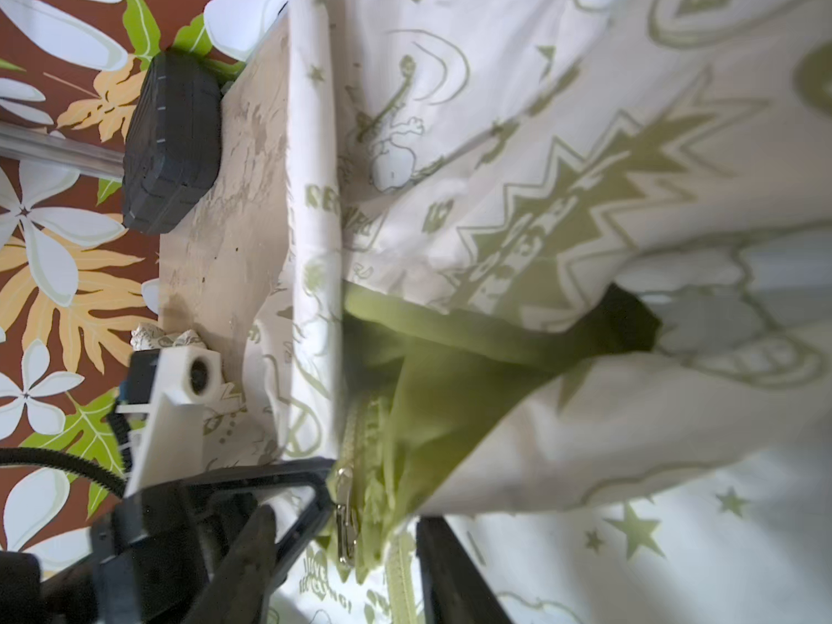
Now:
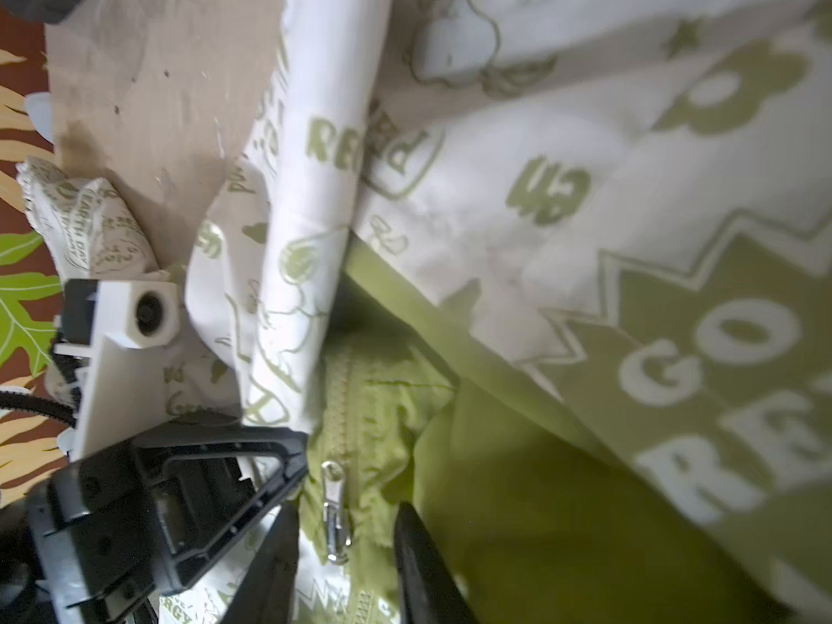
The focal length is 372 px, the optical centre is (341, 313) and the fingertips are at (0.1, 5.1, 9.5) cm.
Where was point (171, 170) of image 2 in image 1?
[238, 313]
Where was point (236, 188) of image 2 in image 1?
[275, 291]
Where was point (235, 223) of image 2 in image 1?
[272, 311]
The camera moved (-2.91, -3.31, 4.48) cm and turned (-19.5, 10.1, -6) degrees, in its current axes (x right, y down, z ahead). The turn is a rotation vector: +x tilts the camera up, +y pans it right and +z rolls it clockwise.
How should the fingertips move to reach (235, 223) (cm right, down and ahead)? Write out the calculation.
In image 1: (272, 311)
Lens distortion: small, but non-square pixels can throw off triangulation
Estimated depth: about 16.0 cm
Right of the camera: about -4.6 cm
Down from the camera: about -3.6 cm
From the fingertips = (right, down, depth) - fingertips = (-4.6, -3.6, 16.0) - (0.1, 5.1, 9.5) = (-4.7, -8.7, 6.5) cm
Between the fingers? no
